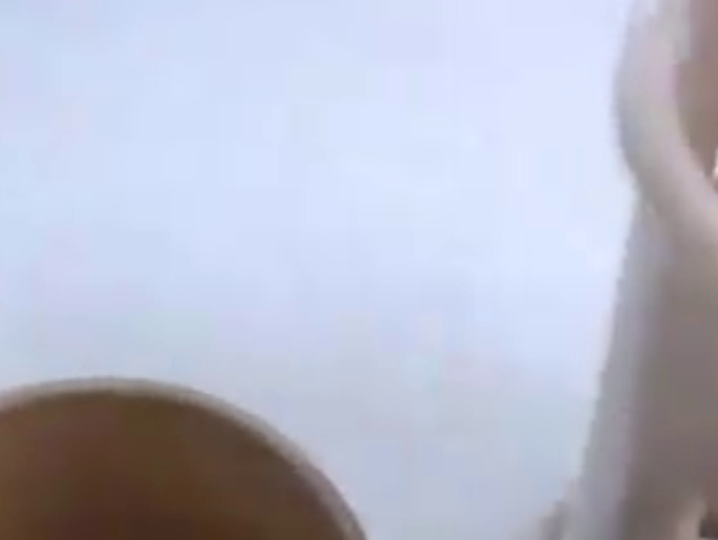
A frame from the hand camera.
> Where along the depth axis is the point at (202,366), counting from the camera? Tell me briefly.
Depth: 24.2 cm.
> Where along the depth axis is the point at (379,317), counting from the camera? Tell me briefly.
Depth: 24.6 cm.
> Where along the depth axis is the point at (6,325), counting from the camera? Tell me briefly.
Depth: 25.1 cm.
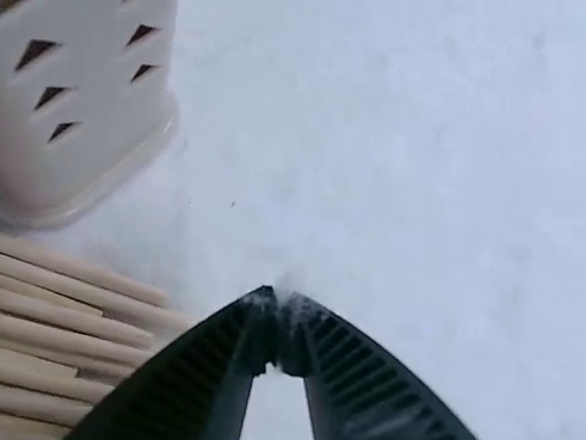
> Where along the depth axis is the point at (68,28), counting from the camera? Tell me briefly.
Depth: 11.2 cm.
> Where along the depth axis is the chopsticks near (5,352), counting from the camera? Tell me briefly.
Depth: 15.9 cm.
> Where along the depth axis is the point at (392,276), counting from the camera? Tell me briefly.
Depth: 19.9 cm.
